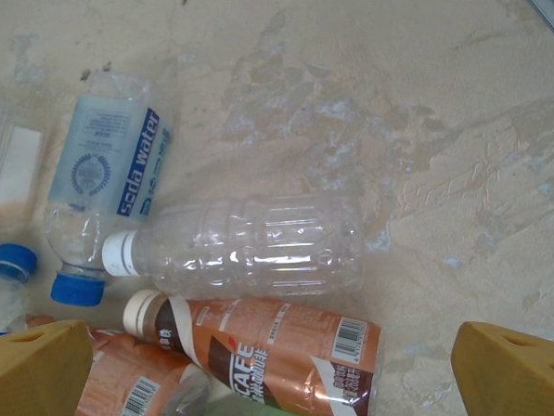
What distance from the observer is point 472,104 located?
0.254 meters

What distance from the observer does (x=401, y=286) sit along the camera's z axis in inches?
9.51

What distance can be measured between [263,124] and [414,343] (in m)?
0.185

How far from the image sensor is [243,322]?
0.205m

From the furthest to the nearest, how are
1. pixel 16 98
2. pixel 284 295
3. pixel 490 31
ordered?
pixel 16 98 → pixel 490 31 → pixel 284 295

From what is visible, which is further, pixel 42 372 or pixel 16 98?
pixel 16 98

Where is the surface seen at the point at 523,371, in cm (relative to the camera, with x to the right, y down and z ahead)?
(4.6, 3.1, 6.9)

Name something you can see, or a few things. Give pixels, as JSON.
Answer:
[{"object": "soda-water bottle", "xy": [105, 173]}]

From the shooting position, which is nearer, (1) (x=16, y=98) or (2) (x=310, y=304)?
(2) (x=310, y=304)

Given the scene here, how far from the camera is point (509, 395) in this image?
2.89 inches

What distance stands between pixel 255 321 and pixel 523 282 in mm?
168

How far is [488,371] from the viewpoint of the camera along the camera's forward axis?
8.0 centimetres

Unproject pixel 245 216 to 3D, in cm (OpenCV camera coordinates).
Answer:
(-1.8, 0.5, 20.8)

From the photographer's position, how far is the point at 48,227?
0.240m

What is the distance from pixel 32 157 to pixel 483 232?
1.131ft

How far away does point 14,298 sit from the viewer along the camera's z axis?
247 mm

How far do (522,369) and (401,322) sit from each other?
177 millimetres

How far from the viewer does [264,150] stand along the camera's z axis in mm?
276
